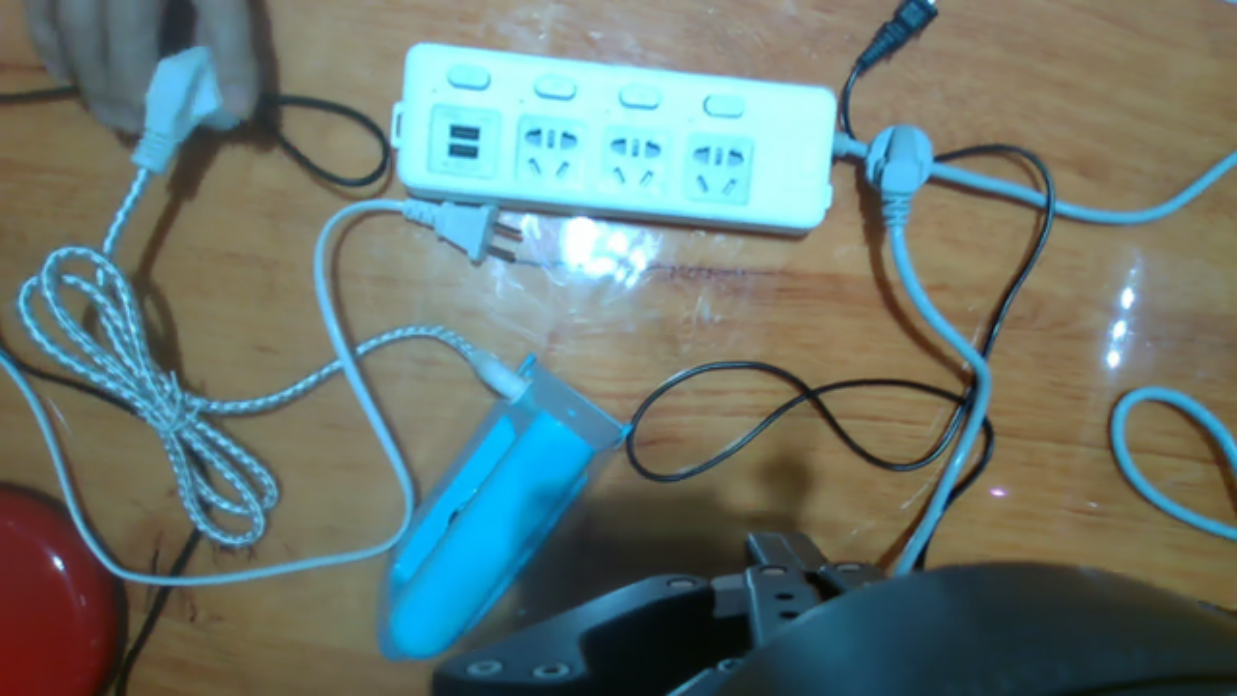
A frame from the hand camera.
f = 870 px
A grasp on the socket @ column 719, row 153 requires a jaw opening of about 3.3 centimetres.
